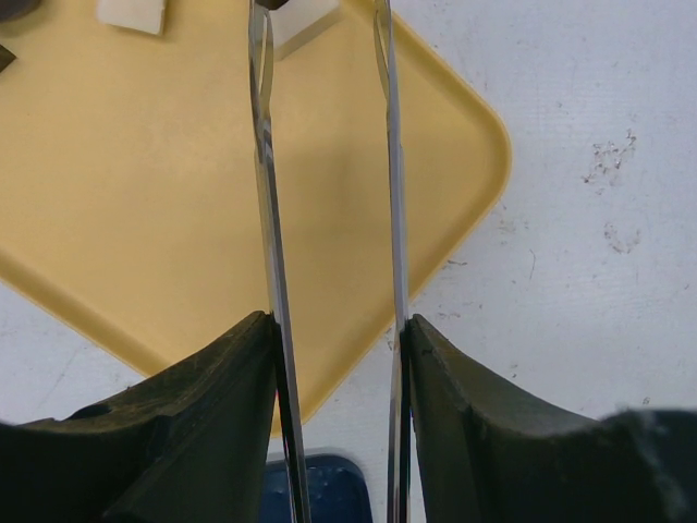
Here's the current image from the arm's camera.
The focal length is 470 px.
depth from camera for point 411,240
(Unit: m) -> 0.259m.
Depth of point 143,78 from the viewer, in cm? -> About 23.0cm.
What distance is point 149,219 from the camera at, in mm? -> It's about 244mm away.
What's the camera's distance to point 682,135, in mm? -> It's 267mm away.
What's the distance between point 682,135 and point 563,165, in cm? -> Roughly 7.4cm.
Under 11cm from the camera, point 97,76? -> No.
